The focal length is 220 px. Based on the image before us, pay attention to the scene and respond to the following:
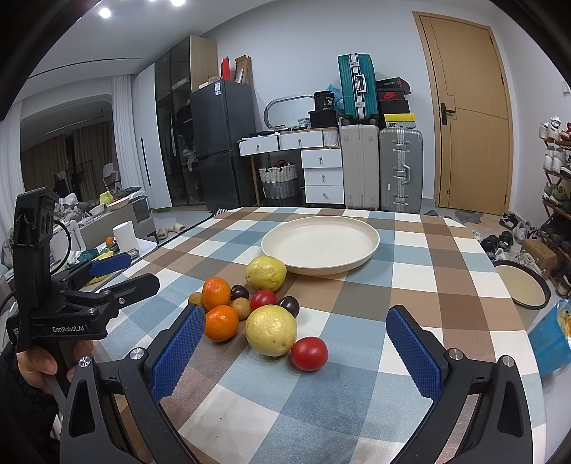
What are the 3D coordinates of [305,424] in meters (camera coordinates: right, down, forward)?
(0.008, 0.146, 0.136)

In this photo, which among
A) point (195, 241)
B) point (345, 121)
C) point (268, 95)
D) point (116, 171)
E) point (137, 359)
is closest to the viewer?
point (137, 359)

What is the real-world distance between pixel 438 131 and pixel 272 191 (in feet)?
7.232

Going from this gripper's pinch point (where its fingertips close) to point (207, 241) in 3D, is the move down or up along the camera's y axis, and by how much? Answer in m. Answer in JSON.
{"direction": "up", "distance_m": 0.051}

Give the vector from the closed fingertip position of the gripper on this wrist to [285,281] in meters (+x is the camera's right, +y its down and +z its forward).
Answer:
(-0.017, 0.015, 0.201)

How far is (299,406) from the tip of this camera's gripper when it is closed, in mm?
104

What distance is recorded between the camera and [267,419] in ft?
0.468

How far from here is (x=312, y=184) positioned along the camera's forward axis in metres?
2.191

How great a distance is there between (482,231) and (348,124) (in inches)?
69.16

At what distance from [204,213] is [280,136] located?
1610 mm

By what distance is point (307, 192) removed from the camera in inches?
89.64

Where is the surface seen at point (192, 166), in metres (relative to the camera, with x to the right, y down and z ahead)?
(-1.564, -1.224, 2.892)

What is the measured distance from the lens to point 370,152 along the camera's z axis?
175.7 centimetres

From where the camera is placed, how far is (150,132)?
112.54 inches

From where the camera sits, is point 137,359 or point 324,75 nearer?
point 137,359

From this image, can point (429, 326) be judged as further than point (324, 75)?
No

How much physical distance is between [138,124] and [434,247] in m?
4.729

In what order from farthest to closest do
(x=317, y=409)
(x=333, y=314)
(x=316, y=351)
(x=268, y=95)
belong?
(x=268, y=95)
(x=333, y=314)
(x=316, y=351)
(x=317, y=409)

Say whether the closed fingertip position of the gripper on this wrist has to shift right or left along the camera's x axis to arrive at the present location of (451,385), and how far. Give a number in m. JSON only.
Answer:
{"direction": "right", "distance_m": 0.050}

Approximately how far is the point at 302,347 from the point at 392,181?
6.324ft

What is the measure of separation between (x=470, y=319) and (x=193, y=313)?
0.969 ft

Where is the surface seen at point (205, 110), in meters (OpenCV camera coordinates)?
(-1.155, -1.749, 2.224)

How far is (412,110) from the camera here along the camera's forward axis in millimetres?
2001

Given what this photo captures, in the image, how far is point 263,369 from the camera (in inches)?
7.59

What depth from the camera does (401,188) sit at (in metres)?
1.756

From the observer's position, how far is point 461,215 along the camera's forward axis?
2.098m

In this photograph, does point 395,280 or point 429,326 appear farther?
point 395,280
